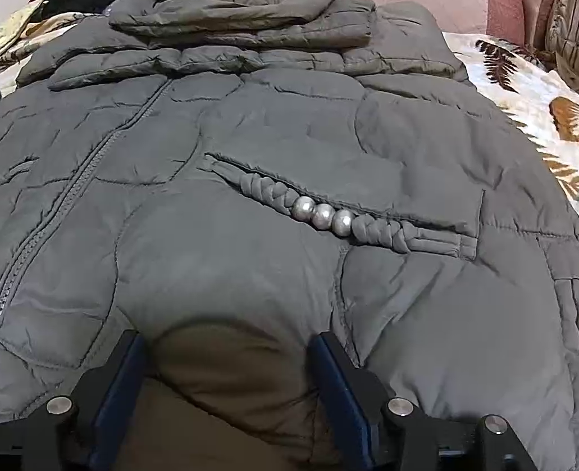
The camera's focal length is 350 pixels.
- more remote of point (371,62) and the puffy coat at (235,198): Point (371,62)
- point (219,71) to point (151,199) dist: 170 mm
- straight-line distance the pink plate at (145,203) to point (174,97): Not in frame
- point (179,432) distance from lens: 82 mm
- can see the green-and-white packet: N
